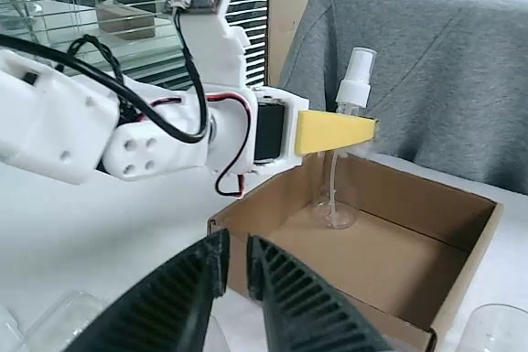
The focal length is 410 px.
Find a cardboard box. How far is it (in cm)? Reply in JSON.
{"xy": [404, 264], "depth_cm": 32.6}
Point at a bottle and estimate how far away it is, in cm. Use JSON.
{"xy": [335, 212], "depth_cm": 36.7}
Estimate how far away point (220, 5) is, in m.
0.197
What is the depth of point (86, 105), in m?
0.150
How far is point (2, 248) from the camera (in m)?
0.323
